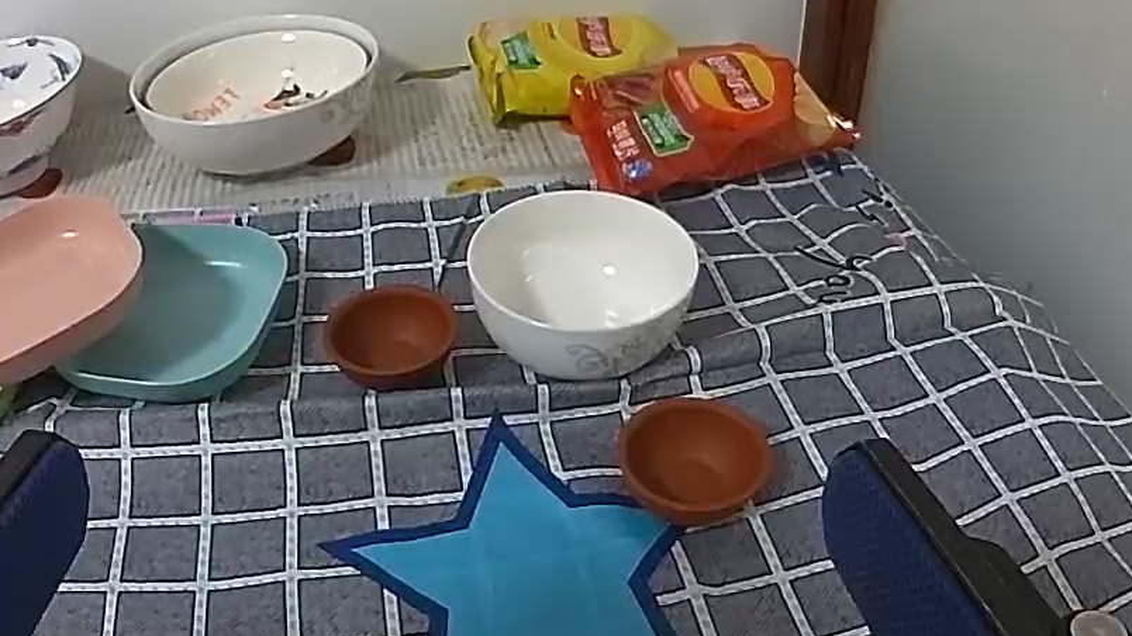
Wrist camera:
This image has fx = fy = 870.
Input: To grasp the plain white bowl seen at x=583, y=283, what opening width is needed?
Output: 0.120 meters
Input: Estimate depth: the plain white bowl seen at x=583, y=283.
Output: 0.494 meters
